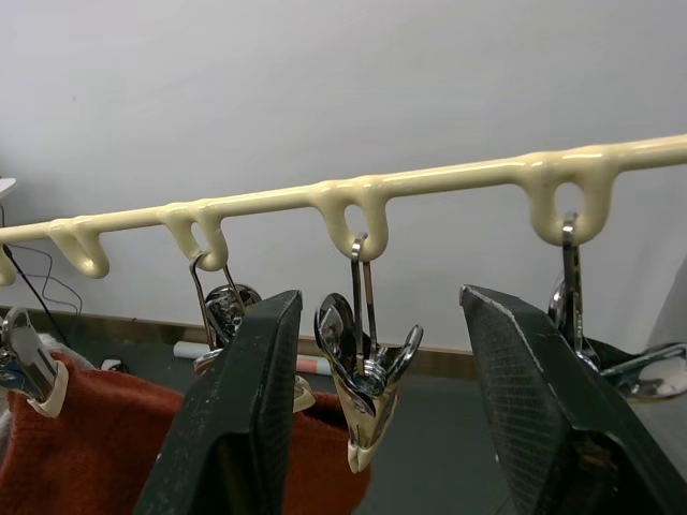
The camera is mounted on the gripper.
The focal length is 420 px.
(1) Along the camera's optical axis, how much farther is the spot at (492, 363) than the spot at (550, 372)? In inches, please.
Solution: ~0.9 in.
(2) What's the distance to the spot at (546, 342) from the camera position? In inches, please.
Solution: ~2.8 in.
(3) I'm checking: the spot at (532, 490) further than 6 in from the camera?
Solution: Nope.
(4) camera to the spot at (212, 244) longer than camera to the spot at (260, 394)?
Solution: Yep.
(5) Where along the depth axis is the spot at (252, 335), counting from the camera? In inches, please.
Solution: ~3.0 in.
